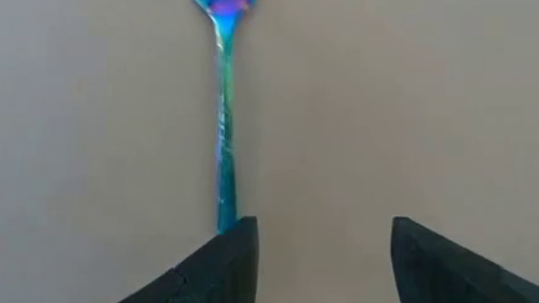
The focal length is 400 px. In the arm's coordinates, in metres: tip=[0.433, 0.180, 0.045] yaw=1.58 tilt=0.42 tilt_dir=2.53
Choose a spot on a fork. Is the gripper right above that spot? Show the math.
Fork: pixel (224, 86)
Where the gripper would land: (293, 216)
Gap right in the image ≈ -0.025 m
Gap up in the image ≈ 0.045 m
Image right, in the arm's axes = (cos(yaw), sin(yaw)) = (cos(1.58), sin(1.58)) = (-0.009, 1.000)
Image up, in the arm's axes = (-sin(yaw), cos(yaw)) = (-1.000, -0.009)
Move = gap right × image right + gap up × image up = -0.025 × (-0.009, 1.000) + 0.045 × (-1.000, -0.009) = (-0.045, -0.025) m
Target = tip + move = (0.433, 0.180) + (-0.045, -0.025) = (0.388, 0.155) m
Distance to move = √((-0.045)² + (-0.025)²) = 0.051 m
Lined up (within 0.02 m)? 0.051 ≥ 0.02, so no
